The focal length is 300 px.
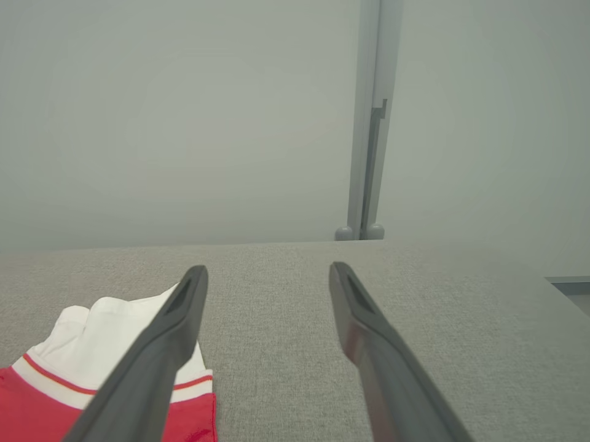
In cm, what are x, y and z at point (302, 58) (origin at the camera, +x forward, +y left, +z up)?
(57.4, -1.2, 29.3)

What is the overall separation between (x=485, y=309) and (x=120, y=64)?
693 mm

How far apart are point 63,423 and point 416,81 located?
0.68m

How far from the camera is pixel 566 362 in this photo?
0.24 metres

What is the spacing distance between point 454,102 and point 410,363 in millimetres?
659

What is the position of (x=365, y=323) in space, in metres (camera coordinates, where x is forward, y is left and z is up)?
(0.081, -0.019, -0.027)

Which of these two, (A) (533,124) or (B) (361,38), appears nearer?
(B) (361,38)

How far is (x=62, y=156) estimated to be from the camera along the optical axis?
0.64m

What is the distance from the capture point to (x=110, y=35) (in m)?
0.54

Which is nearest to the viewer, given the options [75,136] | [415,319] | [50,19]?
[415,319]

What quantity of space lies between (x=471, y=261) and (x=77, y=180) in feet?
2.57

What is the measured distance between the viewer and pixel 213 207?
70.1 centimetres

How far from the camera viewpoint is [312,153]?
651 mm

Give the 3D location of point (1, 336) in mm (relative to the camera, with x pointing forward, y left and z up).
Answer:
(240, 271, -105)

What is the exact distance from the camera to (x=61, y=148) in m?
0.63

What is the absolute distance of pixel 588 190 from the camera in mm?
697

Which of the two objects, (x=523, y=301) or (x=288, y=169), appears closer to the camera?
(x=523, y=301)

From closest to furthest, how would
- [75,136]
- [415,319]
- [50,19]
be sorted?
[415,319]
[50,19]
[75,136]

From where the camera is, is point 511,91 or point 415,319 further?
point 511,91

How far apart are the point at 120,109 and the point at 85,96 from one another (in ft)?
0.24

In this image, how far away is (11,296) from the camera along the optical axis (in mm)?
295

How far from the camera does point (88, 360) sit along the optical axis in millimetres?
214

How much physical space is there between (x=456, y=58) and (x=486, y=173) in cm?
24.2
